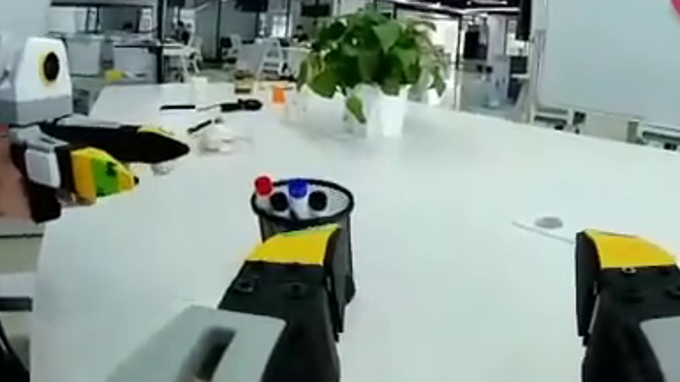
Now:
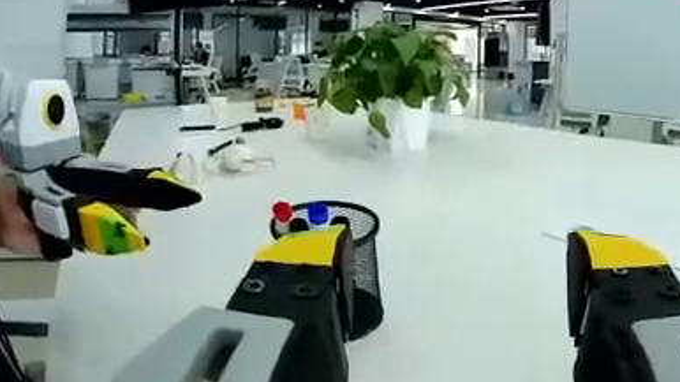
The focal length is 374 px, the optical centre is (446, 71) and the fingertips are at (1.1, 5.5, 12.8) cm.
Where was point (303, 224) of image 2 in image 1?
[283, 198]
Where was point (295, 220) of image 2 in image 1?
[275, 195]
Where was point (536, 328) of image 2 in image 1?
[515, 316]
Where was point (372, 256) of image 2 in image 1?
[347, 233]
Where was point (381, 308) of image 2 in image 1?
[353, 284]
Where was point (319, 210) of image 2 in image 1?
[298, 185]
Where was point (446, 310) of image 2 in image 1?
[420, 291]
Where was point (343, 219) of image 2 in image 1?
[321, 196]
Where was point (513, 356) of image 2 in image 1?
[487, 339]
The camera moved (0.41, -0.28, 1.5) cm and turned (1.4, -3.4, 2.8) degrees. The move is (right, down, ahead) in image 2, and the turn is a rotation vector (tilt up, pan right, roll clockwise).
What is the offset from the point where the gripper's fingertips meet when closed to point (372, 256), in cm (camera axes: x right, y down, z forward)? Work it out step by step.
In image 1: (347, 233)
Lens distortion: too large to triangulate
Estimated depth ≈ 26.0 cm
Right of the camera ≈ -5.8 cm
Down from the camera ≈ 14.4 cm
From the fingertips = (right, down, depth) − fingertips = (-5.8, 14.4, 26.0) − (1.1, 5.5, 12.8) = (-6.9, 8.9, 13.2) cm
Is that point where the fingertips would close? no
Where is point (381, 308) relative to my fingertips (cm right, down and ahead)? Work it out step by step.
In image 1: (353, 284)
Lens distortion: too large to triangulate
Estimated depth ≈ 27.3 cm
Right of the camera ≈ -5.7 cm
Down from the camera ≈ 20.7 cm
From the fingertips = (right, down, depth) − fingertips = (-5.7, 20.7, 27.3) − (1.1, 5.5, 12.8) = (-6.8, 15.2, 14.5) cm
Is that point where the fingertips would close? no
